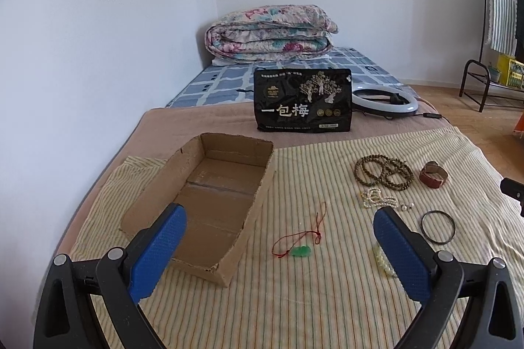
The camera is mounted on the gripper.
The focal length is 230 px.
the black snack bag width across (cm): 15.0
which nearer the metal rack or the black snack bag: black snack bag
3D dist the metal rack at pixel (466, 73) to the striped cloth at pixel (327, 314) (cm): 217.1
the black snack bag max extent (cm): 23.1
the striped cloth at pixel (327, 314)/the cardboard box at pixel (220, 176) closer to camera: striped cloth
